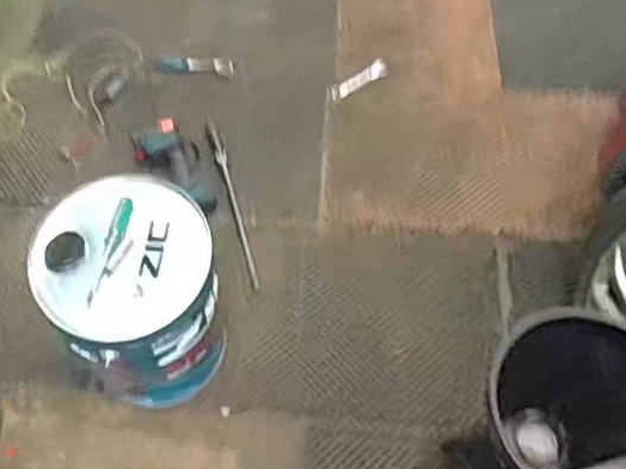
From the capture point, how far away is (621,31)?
6.263 feet

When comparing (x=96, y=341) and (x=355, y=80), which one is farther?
(x=355, y=80)

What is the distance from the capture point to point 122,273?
1.075 meters

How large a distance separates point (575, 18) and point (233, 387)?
137.0 centimetres

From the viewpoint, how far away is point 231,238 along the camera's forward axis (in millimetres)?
1536

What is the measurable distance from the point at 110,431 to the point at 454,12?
1337mm

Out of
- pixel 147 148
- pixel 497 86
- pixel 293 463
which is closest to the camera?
pixel 293 463

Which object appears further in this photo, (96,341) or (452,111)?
(452,111)

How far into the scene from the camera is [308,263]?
5.046ft

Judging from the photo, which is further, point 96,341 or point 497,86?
point 497,86

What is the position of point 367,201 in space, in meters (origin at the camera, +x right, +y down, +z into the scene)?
(0.120, -0.077, 1.613)

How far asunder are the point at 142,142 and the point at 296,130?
0.369 metres

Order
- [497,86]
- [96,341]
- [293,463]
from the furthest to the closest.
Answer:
[497,86] > [293,463] > [96,341]

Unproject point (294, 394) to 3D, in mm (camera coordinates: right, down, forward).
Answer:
(-39, 308, 1372)

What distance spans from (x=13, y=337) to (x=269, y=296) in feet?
1.772

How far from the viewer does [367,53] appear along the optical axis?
1.815m

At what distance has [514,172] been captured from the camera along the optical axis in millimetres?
1644

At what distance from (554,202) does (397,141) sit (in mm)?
372

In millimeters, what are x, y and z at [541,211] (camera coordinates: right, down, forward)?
(486, -51, 1576)

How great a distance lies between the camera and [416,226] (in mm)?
1592

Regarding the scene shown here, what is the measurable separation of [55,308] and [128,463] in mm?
426

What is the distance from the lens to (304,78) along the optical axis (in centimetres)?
176.1

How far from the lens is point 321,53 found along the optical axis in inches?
71.51
